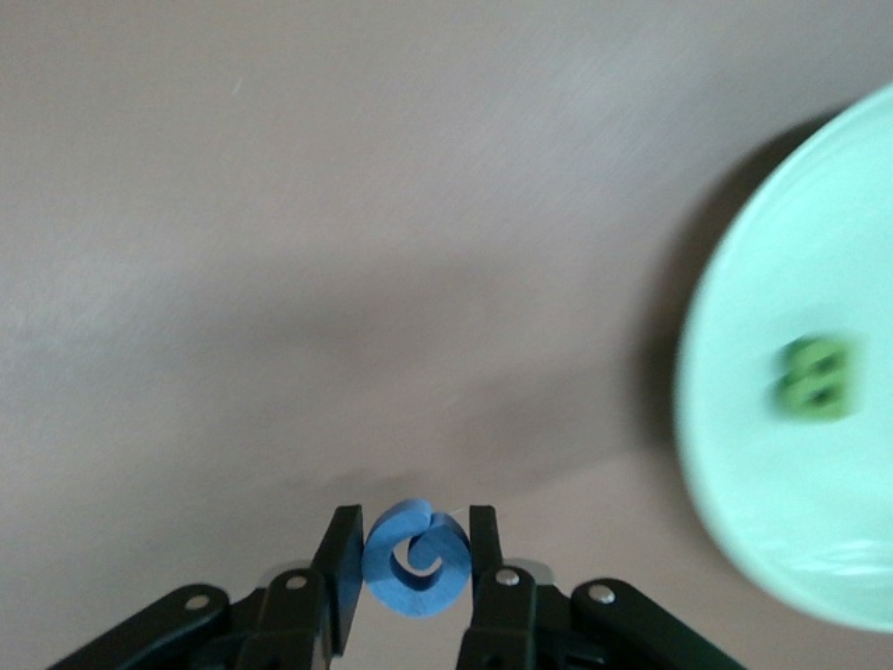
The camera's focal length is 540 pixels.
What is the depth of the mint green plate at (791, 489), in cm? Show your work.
Physical size ≈ 15.3 cm
Edge pixels: (784, 162), (784, 600)
Size in the image = 600 − 162 = 438 px
Depth = focal length × physical size / size in the image = 540 × 15.3 / 438 = 18.9 cm
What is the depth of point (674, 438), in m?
0.207
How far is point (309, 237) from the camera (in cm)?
19.0
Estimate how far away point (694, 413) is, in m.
0.178
